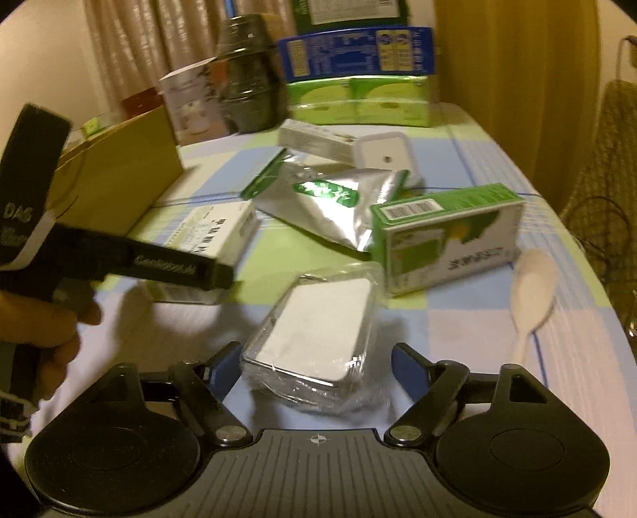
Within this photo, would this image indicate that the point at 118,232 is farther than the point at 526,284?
Yes

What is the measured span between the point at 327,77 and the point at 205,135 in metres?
0.304

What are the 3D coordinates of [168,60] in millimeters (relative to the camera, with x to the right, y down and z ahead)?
(-845, -1223, 1210)

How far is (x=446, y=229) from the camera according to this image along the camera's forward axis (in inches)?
6.77

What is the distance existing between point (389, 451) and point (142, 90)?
2.109 m

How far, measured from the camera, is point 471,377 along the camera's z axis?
0.266 ft

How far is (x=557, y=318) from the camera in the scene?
0.157 meters

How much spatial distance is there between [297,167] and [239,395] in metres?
0.230

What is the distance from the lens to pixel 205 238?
0.789 feet

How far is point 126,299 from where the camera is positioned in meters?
0.243

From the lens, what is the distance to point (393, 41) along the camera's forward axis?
0.369 m

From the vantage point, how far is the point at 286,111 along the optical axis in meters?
0.588

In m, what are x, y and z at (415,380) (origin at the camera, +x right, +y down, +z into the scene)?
(0.036, 0.038, 0.100)

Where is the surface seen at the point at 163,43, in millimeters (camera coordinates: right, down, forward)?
(-868, -1307, 1124)

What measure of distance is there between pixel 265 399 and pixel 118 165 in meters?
0.349

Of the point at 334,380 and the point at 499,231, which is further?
the point at 499,231

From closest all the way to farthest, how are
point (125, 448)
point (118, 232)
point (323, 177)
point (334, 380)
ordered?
point (125, 448) < point (334, 380) < point (323, 177) < point (118, 232)

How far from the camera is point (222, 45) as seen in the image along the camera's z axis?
424mm

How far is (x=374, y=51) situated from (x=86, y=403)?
0.556m

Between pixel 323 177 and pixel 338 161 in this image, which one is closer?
pixel 323 177

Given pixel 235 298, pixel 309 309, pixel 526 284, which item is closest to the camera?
pixel 309 309

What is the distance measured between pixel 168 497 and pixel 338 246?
22.9 centimetres

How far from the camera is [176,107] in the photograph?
1.762 feet
